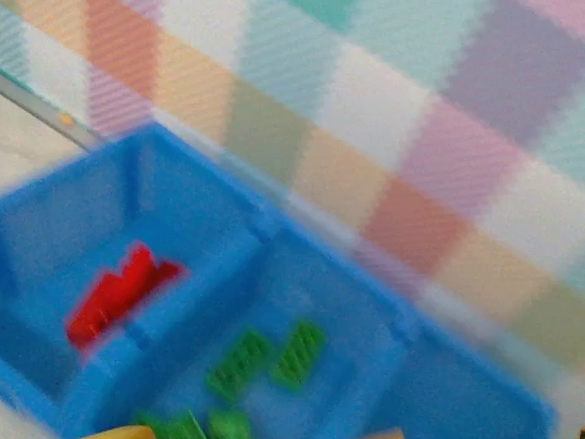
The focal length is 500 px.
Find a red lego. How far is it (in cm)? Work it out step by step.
Location: (116, 294)
Endpoints: (67, 331), (154, 263)
Size in the image = sqrt((154 - 67)^2 + (331 - 263)^2) = 110 px
Real size: about 8.7 cm
Depth = focal length * real size / size in the image = 500 * 8.7 / 110 = 39.5 cm
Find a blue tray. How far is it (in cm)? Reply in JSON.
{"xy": [390, 370], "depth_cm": 39.1}
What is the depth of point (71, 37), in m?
0.517
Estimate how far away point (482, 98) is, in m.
0.380
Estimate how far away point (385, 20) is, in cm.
37.4
